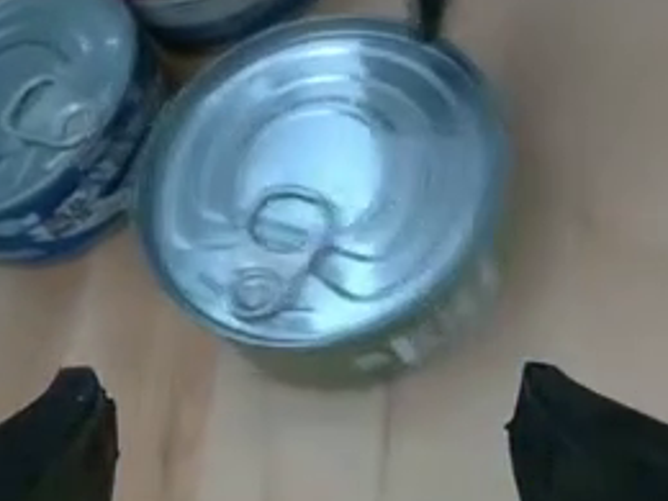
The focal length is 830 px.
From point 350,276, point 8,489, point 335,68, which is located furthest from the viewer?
point 335,68

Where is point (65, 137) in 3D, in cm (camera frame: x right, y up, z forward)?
(-7.3, 3.1, 21.8)

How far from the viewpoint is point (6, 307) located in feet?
0.77

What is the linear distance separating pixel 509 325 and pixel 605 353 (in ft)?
0.07

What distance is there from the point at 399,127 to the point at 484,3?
0.225ft

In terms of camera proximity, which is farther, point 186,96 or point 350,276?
point 186,96

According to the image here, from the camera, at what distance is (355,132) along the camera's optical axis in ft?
0.63

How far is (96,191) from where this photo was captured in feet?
0.72

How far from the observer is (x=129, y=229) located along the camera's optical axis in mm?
235

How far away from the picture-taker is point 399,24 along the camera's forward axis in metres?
0.20

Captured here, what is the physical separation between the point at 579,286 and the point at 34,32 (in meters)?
0.17

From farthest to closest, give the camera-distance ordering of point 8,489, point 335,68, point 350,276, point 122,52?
point 122,52, point 335,68, point 350,276, point 8,489

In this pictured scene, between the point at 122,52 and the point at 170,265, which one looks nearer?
the point at 170,265

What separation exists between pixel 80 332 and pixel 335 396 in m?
0.08

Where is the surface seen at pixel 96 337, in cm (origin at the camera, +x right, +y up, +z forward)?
(-6.5, -2.4, 22.2)

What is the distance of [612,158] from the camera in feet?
0.68

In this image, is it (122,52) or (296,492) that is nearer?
(296,492)

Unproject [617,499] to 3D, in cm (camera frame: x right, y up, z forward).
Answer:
(2.7, -2.4, 8.4)

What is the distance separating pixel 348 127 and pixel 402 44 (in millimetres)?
24

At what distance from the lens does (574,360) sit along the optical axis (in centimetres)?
18.7

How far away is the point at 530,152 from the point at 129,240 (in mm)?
110

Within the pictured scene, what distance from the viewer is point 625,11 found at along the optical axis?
0.738 ft

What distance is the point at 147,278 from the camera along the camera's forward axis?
0.23 meters
